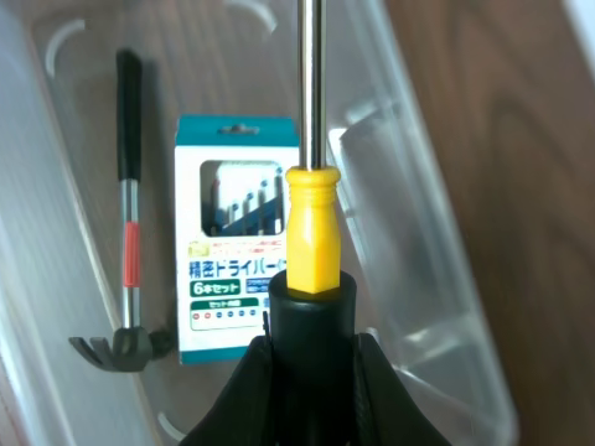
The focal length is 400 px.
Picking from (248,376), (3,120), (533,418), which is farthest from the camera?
(533,418)

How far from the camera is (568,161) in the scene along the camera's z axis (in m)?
0.319

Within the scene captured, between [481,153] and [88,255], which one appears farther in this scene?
[481,153]

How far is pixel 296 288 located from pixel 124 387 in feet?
0.679

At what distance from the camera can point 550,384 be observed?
0.987ft

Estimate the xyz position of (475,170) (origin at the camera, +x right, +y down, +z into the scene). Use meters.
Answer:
(0.135, -0.040, 0.301)

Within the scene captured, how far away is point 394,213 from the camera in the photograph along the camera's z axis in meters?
0.285

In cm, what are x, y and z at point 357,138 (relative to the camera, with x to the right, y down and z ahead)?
(4.3, -6.0, 28.4)

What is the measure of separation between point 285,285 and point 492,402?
27.7cm

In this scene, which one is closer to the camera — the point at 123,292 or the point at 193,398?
the point at 123,292

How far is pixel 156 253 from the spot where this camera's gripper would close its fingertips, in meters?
0.181

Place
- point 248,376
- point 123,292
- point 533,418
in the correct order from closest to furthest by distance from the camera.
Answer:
point 248,376 < point 123,292 < point 533,418

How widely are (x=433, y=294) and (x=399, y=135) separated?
117 mm

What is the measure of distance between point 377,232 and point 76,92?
8.41 inches

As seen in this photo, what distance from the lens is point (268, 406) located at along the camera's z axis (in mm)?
72

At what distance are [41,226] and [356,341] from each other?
224 millimetres

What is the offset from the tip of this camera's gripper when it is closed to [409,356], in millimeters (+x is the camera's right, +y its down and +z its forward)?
(77, 59, 185)

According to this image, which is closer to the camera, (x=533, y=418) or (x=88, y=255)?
(x=88, y=255)

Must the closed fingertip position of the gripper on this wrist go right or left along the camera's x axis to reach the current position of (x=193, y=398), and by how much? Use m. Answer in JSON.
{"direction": "left", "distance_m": 0.066}

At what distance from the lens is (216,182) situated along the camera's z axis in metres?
0.236

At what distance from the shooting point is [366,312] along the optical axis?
0.904 feet

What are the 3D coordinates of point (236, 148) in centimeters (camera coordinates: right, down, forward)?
(-3.6, -4.4, 23.7)

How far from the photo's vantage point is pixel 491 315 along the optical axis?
0.295 metres

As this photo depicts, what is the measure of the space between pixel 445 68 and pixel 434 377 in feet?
0.751

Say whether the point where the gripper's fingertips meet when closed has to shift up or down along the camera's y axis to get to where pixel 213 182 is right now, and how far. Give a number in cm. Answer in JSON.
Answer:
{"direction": "up", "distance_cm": 5.8}

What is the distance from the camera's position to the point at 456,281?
29.1 cm

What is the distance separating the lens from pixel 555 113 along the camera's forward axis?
321 millimetres
